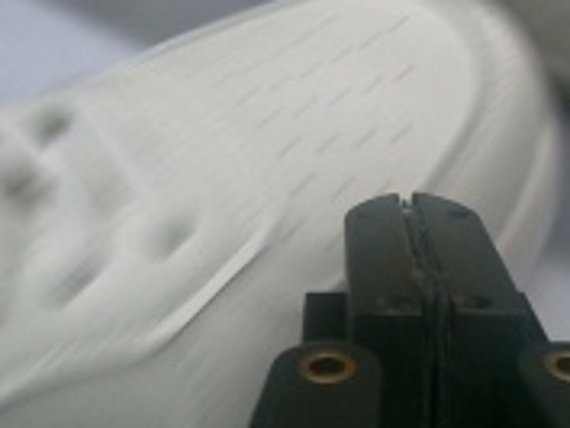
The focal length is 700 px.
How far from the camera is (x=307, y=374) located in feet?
0.236

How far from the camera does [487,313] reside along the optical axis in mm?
77

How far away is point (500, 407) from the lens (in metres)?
0.074

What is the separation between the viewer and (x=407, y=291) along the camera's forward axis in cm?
8.3

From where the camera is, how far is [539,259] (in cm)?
16.7

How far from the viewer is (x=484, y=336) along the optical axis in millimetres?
76

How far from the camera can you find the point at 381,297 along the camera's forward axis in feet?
0.267

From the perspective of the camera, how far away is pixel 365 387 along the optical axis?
6.9cm
